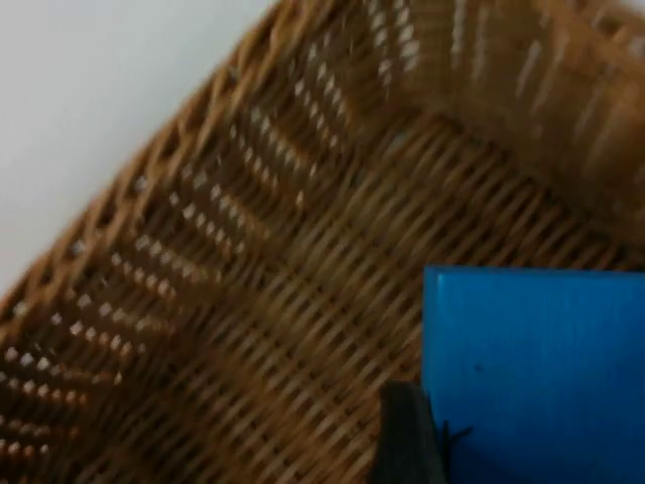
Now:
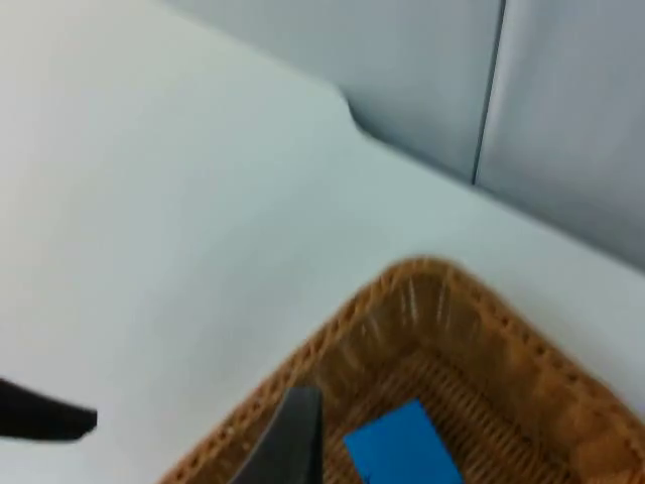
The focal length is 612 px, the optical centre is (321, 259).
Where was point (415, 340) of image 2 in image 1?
[413, 104]
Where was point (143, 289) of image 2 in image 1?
out of view
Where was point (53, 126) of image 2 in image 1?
out of view
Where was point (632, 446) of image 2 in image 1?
out of view
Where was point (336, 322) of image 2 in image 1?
[228, 71]
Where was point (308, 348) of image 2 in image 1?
[175, 128]
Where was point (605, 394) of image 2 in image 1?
out of view
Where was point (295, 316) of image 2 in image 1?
[192, 84]
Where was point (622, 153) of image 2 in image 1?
out of view
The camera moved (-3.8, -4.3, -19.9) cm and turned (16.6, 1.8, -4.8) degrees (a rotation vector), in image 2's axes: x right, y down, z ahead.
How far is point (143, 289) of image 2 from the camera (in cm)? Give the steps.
Same point in image 1: out of view, so can't triangulate
Estimated depth ≈ 48.2 cm
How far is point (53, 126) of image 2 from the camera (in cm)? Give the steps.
Same point in image 1: out of view, so can't triangulate
Estimated depth ≈ 56.8 cm
